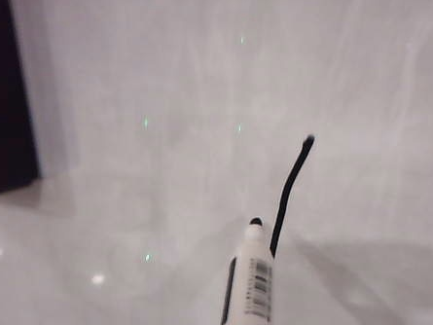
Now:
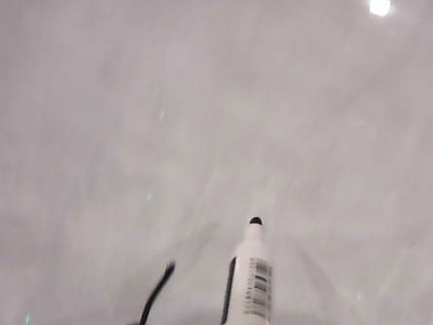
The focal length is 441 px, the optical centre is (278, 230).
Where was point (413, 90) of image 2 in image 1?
out of view
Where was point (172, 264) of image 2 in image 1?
[311, 133]
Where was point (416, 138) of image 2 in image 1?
out of view
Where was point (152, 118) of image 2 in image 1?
out of view
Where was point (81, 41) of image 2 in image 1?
out of view
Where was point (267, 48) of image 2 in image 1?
out of view
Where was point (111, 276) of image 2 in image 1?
[238, 161]
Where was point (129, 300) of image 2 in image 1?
[263, 187]
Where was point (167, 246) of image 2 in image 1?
[303, 111]
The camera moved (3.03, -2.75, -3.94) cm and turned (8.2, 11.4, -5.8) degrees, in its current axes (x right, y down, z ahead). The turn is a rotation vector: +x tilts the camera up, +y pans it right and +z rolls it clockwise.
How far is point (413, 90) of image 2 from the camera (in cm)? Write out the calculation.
In image 1: out of view, so can't triangulate
Depth: about 17.4 cm
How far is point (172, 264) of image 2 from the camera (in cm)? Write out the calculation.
In image 1: (311, 133)
Lens distortion: small
Corrected for the turn = (311, 133) rotated by (-8.2, -11.4, 5.8) degrees = (229, 197)
Shift in y = 197 - 264 = -67 px
Pixels from centre = 197 - 230 = -33 px
Depth = (focal length * move down - pixels from centre * move ahead) / shift = (441 * (-2.75) - (-33) * (-3.94)) / (-67) = (-1212.75 - 130.02) / (-67) = -1342.77 / (-67) = 20.0 cm
